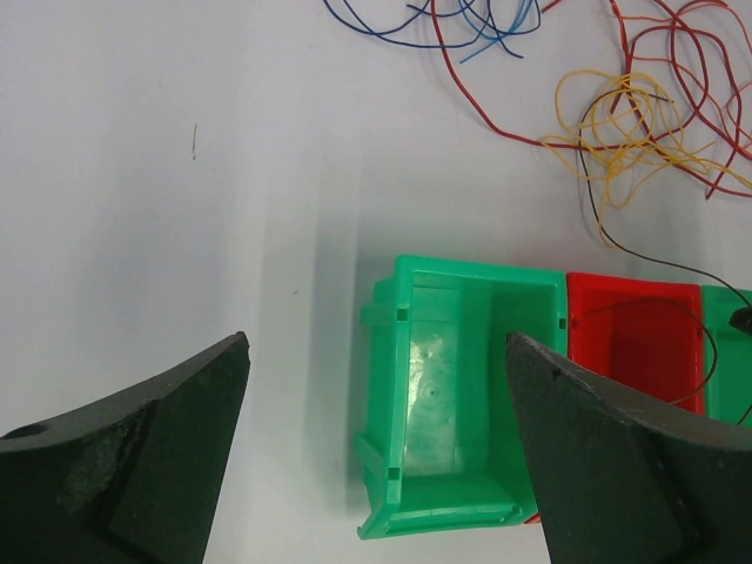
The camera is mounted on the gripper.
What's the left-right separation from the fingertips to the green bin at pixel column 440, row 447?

4.7 centimeters right

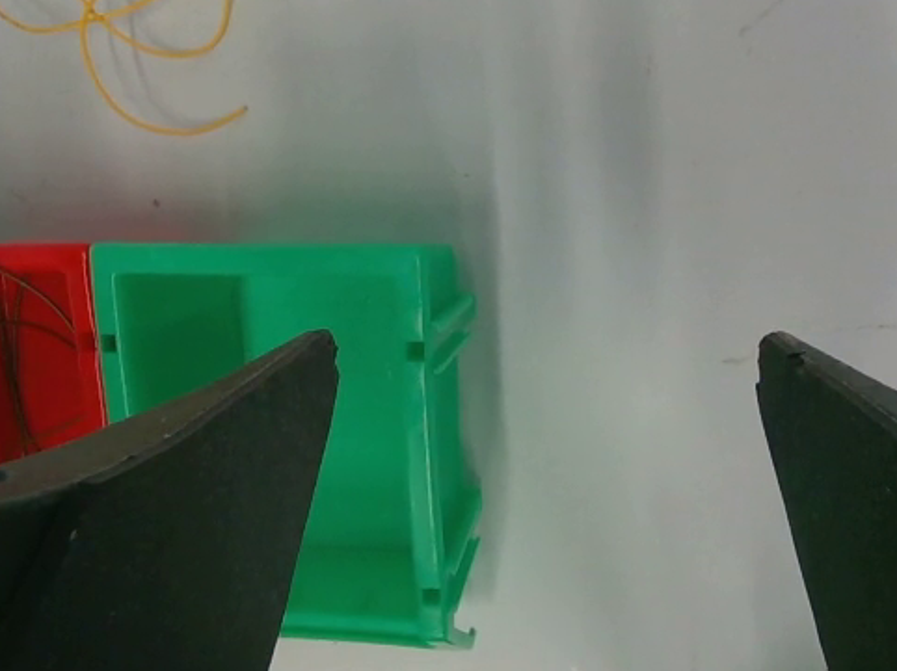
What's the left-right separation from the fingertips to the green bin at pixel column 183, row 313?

14.4 centimeters left

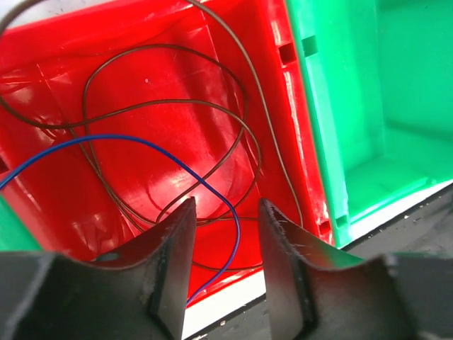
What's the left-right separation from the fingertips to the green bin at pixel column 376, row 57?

11.4 centimeters right

